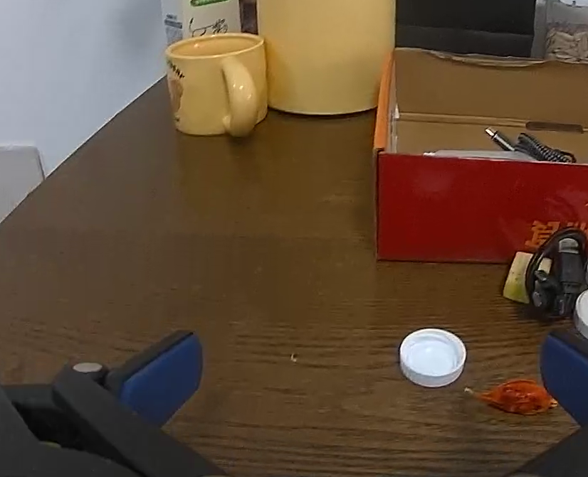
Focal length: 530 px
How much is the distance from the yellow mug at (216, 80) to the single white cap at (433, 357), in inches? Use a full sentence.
From the yellow mug at (216, 80) to the single white cap at (433, 357) it is 12.7 inches.
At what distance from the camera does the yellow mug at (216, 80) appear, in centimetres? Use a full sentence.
The range from the camera to the yellow mug at (216, 80) is 45.3 centimetres.
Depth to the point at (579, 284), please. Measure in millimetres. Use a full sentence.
From the viewpoint of this photo, the point at (579, 284) is 261 millimetres away.
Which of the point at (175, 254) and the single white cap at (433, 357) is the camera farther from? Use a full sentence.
Measured from the camera, the farther of the point at (175, 254) and the single white cap at (433, 357) is the point at (175, 254).
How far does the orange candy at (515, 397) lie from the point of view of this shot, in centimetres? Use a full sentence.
The distance from the camera to the orange candy at (515, 397) is 20.6 centimetres.
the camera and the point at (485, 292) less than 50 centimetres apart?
yep
